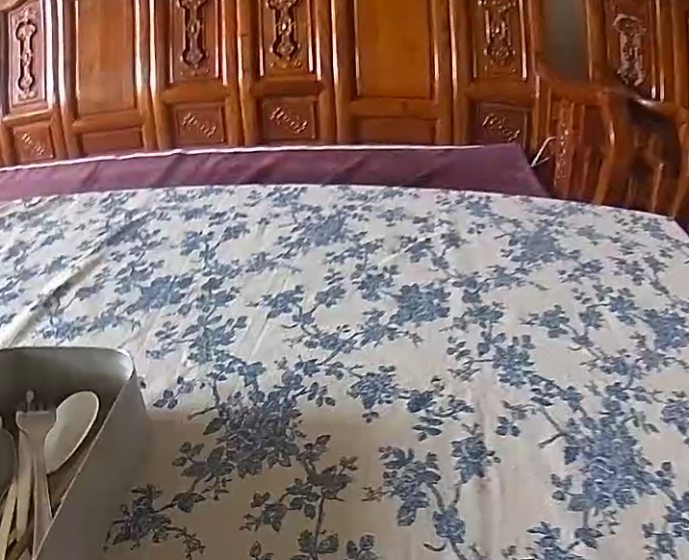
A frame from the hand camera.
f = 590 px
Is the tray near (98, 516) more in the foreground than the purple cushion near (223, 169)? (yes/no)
Yes

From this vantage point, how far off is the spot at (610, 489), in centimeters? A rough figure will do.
32 centimeters

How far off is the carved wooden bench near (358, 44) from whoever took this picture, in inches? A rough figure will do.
51 inches

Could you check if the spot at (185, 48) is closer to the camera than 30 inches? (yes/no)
No

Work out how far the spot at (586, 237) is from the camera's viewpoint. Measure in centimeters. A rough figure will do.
64 centimeters

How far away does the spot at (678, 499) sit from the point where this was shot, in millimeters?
310 millimeters

